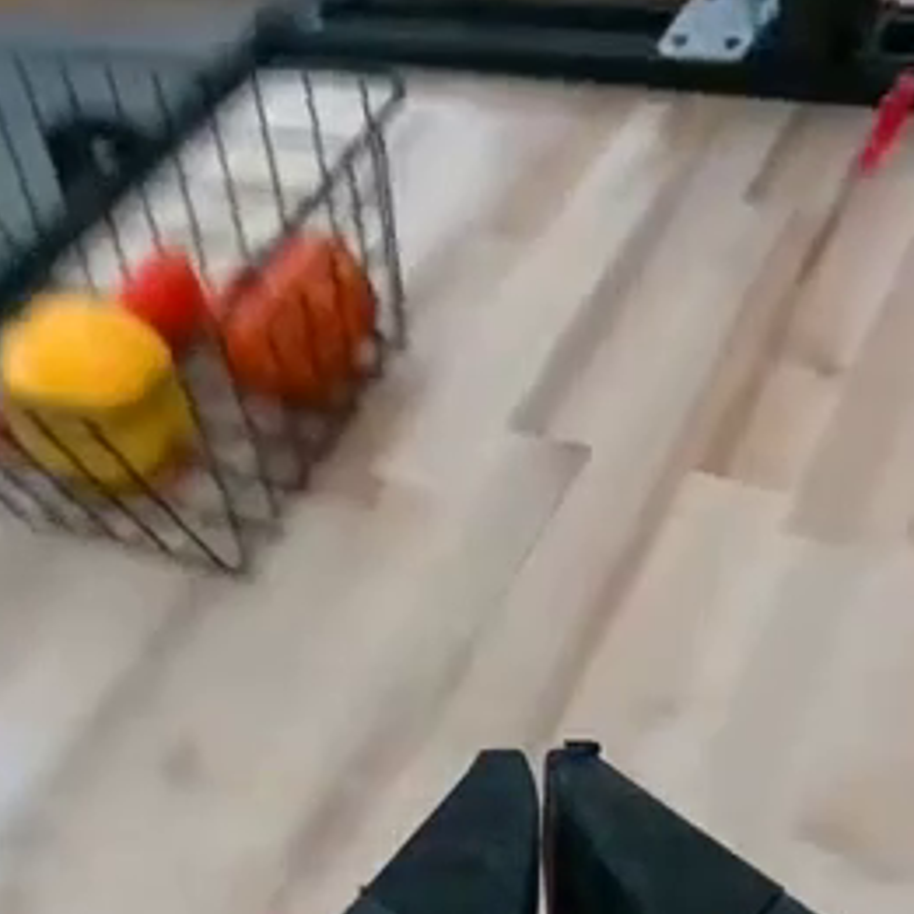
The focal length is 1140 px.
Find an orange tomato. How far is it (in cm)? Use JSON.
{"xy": [302, 309], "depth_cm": 50.3}
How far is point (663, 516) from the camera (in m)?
0.460
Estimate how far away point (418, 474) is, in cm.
50.2
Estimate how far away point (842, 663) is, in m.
0.402
